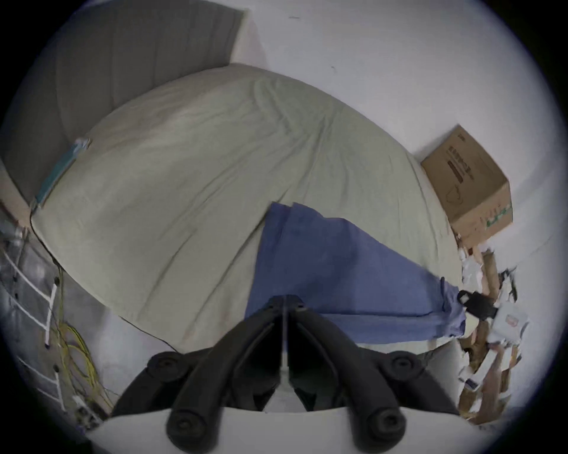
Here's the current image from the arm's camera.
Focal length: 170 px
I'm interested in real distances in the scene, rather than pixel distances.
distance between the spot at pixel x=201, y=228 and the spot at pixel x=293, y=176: 0.176m
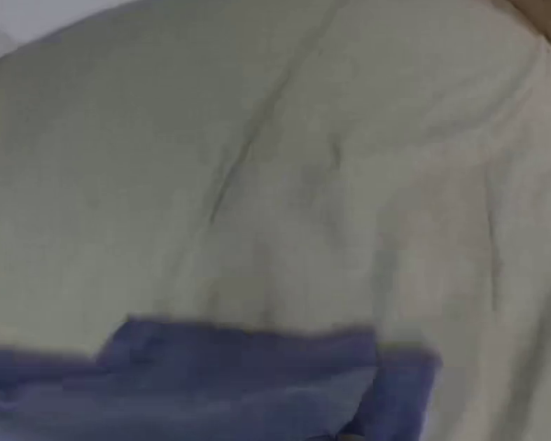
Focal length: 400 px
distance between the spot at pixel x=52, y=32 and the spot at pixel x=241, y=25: 0.742m
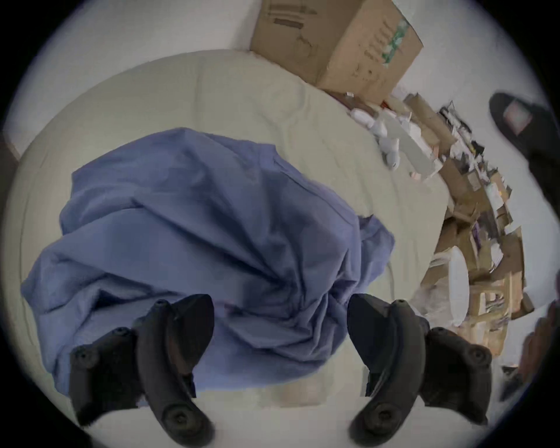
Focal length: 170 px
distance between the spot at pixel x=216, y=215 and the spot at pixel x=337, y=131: 0.330m
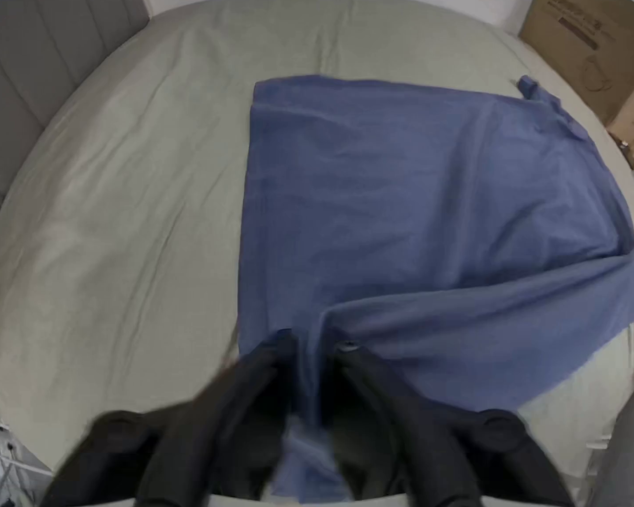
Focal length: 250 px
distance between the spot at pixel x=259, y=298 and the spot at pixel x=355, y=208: 0.097m
